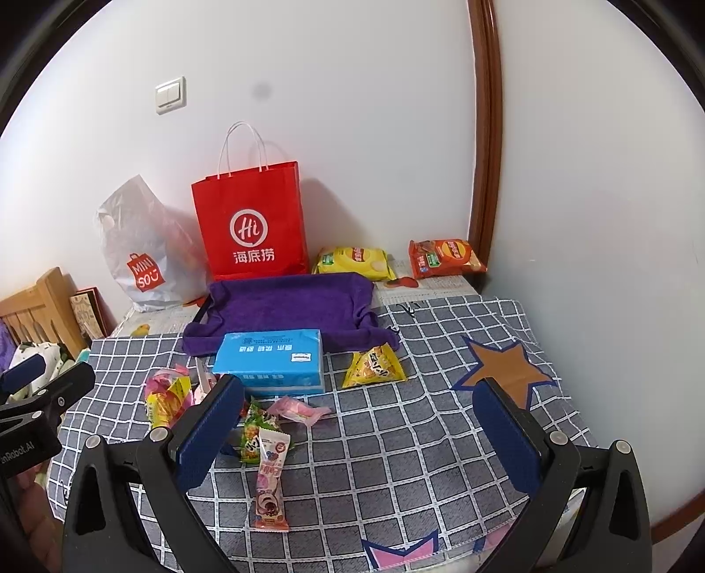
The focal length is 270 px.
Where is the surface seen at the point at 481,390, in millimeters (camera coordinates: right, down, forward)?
(50, 37, 97)

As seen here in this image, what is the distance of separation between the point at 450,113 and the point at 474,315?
1.585ft

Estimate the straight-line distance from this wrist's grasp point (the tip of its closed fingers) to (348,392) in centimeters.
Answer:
25.6

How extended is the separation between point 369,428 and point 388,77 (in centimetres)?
67.2

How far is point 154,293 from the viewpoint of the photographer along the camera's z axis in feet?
1.657

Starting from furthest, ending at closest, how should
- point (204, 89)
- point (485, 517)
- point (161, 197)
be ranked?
1. point (161, 197)
2. point (204, 89)
3. point (485, 517)

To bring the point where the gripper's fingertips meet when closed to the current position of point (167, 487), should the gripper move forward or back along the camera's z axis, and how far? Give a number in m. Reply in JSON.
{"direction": "back", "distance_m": 0.088}

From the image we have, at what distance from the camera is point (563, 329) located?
422 mm

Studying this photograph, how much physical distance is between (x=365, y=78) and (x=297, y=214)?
34.9cm

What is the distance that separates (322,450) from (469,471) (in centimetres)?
17.6

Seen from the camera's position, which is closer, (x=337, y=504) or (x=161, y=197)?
(x=337, y=504)

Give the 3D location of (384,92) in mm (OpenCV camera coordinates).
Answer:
(59, -460, 473)

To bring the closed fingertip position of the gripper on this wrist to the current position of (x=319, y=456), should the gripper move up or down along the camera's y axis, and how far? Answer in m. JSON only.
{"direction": "down", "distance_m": 0.145}

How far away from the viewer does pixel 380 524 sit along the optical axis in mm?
213

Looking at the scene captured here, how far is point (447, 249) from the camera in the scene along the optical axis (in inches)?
25.88

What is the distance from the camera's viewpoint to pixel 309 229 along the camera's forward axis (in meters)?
0.643

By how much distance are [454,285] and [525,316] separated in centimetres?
18.6

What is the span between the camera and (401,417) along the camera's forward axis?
0.332 metres

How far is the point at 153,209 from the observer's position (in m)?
0.429

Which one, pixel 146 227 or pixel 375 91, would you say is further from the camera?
pixel 375 91

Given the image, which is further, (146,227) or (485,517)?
(146,227)

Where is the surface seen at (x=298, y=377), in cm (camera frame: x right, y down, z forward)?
(-7.8, 10.0, 33.5)

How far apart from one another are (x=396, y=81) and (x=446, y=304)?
20.16 inches

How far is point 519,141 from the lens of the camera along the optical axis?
46.7 centimetres

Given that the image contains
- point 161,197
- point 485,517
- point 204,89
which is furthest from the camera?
point 161,197

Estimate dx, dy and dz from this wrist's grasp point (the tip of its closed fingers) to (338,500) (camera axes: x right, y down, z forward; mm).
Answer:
(-23, 182, 108)

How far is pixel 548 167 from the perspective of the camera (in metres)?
0.402
